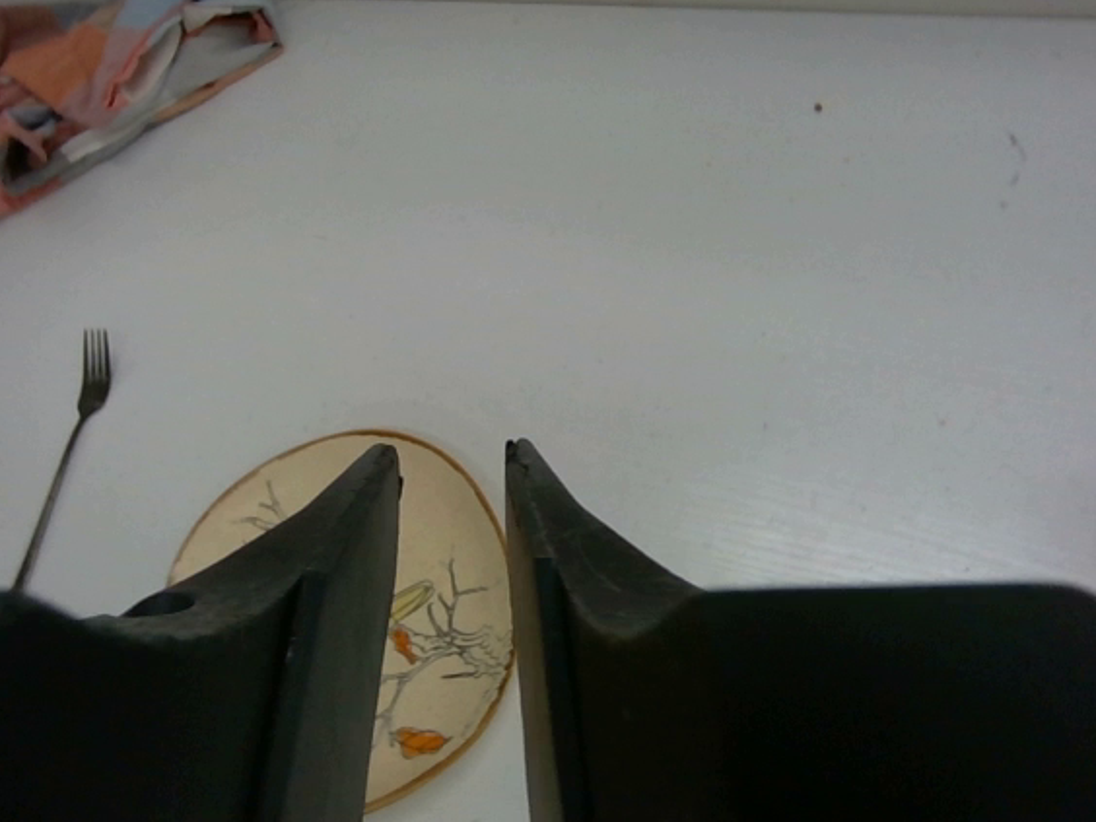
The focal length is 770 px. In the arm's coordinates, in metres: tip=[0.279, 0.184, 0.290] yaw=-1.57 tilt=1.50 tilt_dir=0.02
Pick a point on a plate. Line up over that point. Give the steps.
Plate: pixel (449, 628)
Spot straight below the gripper: (603, 720)
Error right in the image ~ -0.072 m
Error up in the image ~ 0.045 m
Image right, in the arm's axes = (cos(yaw), sin(yaw)) = (cos(-1.57), sin(-1.57)) = (0.001, -1.000)
Image up, in the arm's axes = (-sin(yaw), cos(yaw)) = (1.000, 0.001)
Move = error right * image right + error up * image up = -0.072 * (0.001, -1.000) + 0.045 * (1.000, 0.001) = (0.045, 0.072) m
Target = tip + move = (0.279, 0.184) + (0.045, 0.072) = (0.324, 0.256) m
Distance to move = sqrt(0.045**2 + 0.072**2) = 0.085 m
Lined up before moving (within 0.02 m)? 0.085 >= 0.02, so no
